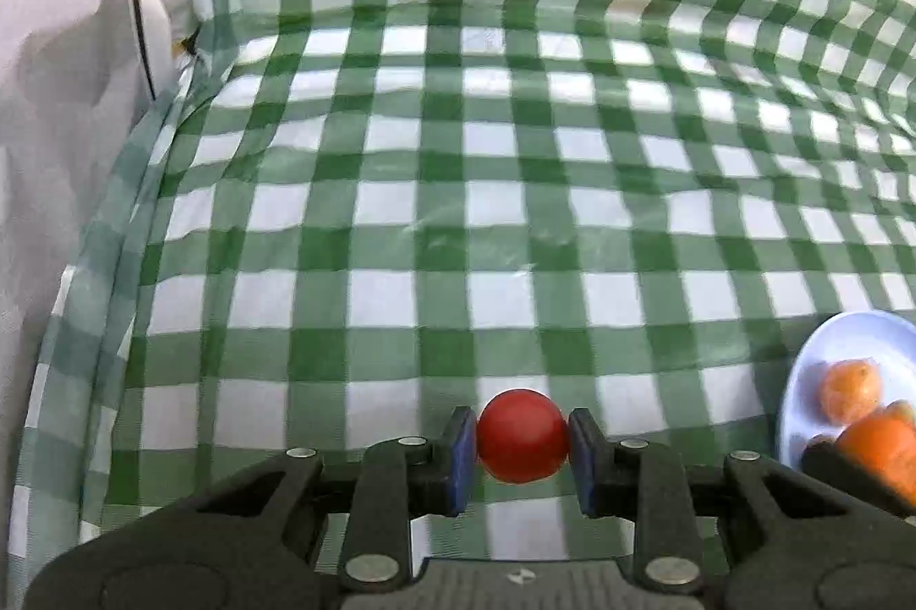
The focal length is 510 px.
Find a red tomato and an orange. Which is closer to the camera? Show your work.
Red tomato: pixel (522, 431), depth ≈ 14.3 cm
Orange: pixel (849, 388), depth ≈ 23.5 cm
Compare the depths: 14.3 < 23.5
Closer to the camera: red tomato
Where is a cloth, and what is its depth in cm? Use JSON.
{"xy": [582, 122], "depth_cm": 34.2}
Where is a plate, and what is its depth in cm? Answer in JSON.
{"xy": [914, 370], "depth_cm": 27.8}
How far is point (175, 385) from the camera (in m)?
0.200
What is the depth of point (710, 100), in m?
0.375
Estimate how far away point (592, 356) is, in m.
0.259
